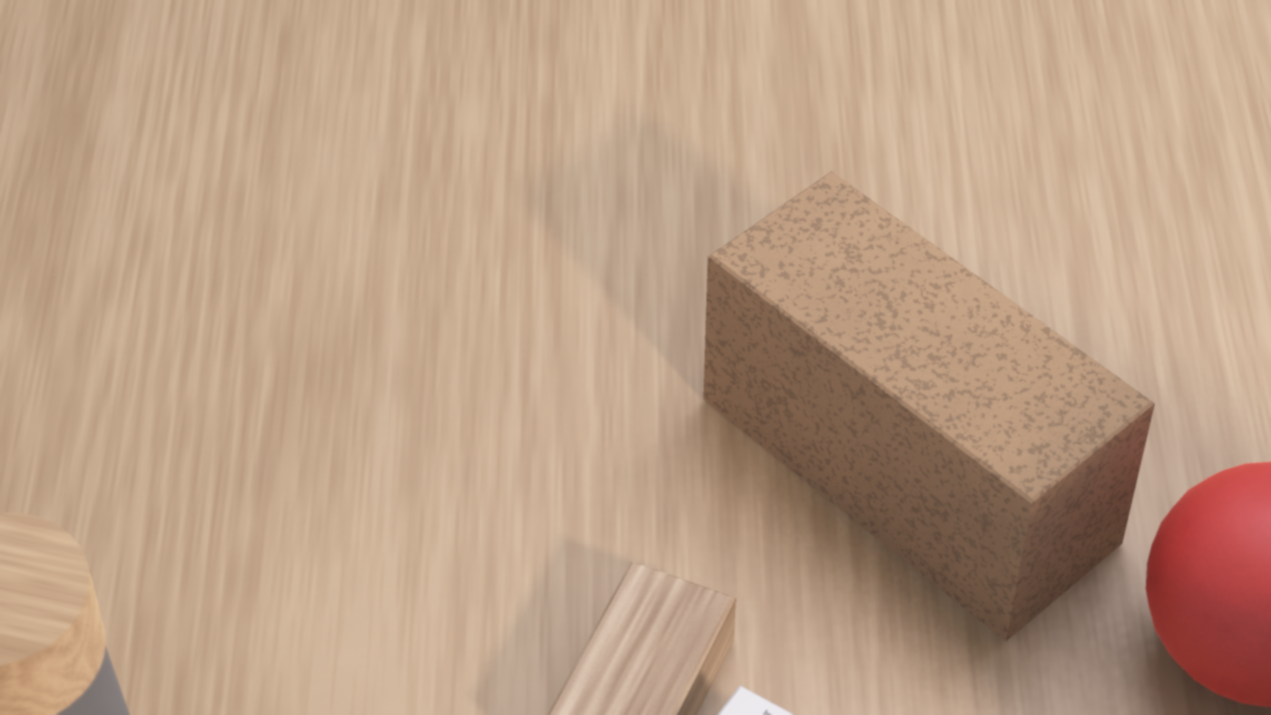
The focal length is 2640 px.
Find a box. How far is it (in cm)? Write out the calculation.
Location: (922, 402)
Opposite edges: (729, 241), (1114, 549)
Size in pixels = sqrt((1114 - 729)^2 + (549 - 241)^2) = 493 px
Real size ≈ 13.1 cm
Distance = focal length * real size / size in pixels = 2640 * 13.1 / 493 = 70.2 cm
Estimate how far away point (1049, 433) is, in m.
0.655
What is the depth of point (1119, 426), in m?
0.656
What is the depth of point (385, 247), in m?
0.779
